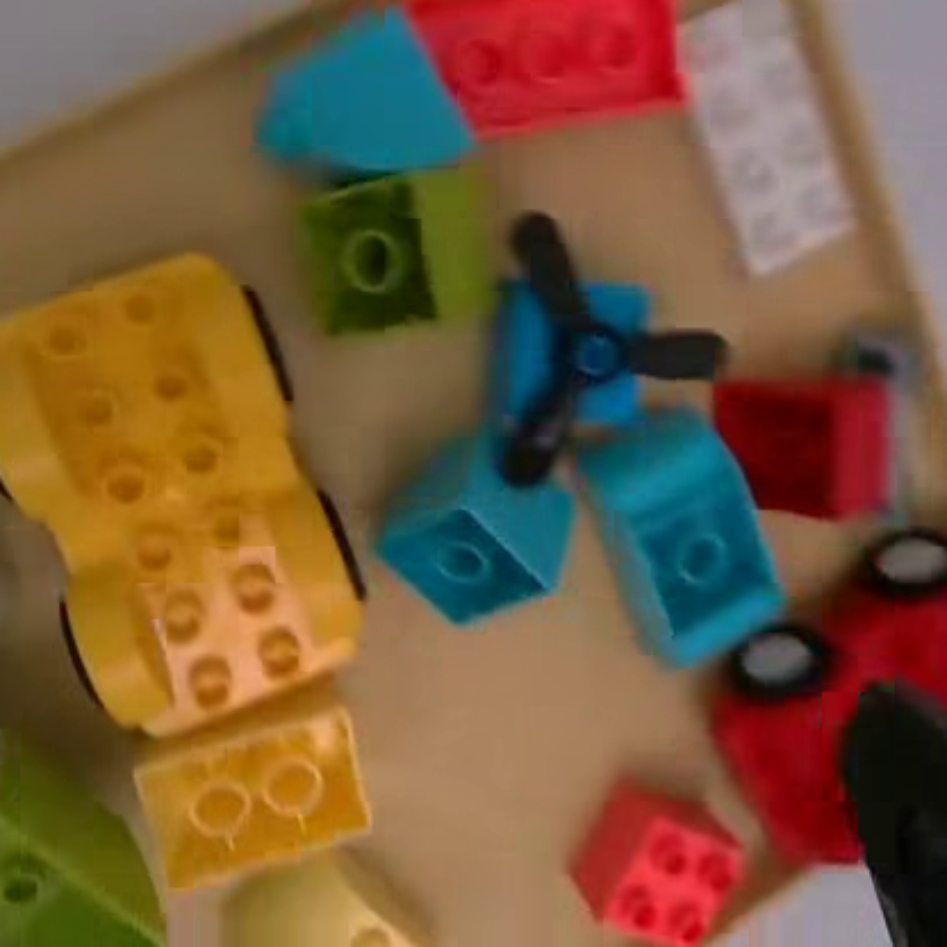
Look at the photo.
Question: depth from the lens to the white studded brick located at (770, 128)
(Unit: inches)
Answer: 8.8

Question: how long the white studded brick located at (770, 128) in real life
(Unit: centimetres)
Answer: 6.6

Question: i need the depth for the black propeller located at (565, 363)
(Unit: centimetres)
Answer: 20.1

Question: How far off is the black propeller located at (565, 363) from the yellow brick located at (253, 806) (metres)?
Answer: 0.122

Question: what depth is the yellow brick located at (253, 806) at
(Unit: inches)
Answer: 7.8

